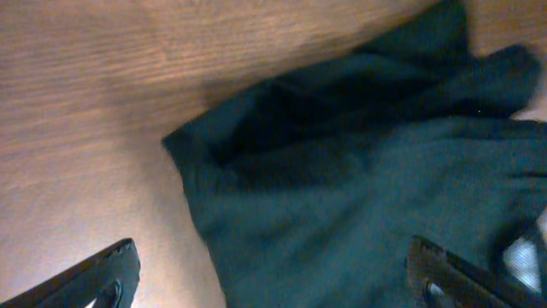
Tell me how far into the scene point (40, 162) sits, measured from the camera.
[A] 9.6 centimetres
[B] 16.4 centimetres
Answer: [B] 16.4 centimetres
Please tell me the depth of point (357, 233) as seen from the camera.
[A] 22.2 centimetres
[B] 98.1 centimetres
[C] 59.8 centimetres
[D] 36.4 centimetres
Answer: [A] 22.2 centimetres
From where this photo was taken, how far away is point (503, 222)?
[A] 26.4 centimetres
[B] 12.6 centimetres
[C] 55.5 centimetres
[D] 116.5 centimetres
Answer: [A] 26.4 centimetres
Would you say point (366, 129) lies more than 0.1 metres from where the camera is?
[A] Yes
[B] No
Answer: [A] Yes
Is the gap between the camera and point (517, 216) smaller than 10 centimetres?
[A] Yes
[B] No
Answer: [B] No
